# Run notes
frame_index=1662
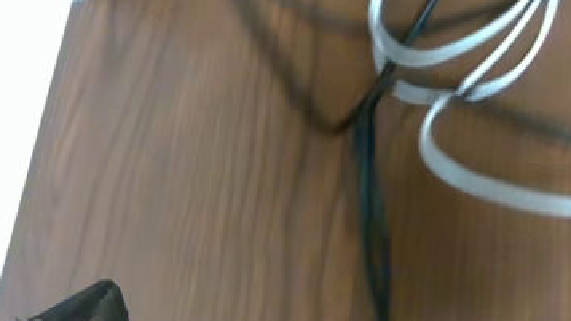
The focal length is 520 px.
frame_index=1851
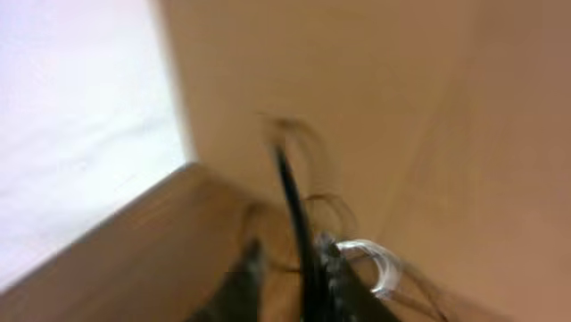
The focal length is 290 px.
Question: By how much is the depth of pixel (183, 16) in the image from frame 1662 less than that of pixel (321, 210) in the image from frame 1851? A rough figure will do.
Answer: 8 cm

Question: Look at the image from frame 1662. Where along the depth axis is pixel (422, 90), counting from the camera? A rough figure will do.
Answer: 26 cm

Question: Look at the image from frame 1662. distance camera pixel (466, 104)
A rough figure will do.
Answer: 24 cm

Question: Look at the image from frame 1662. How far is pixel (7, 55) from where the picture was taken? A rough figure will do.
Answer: 49 cm

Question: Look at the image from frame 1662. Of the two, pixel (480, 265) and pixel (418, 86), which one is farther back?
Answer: pixel (418, 86)

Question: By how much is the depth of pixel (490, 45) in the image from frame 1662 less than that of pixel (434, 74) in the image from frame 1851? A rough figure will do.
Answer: 4 cm

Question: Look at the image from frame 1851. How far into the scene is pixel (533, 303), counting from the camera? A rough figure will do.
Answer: 36 cm

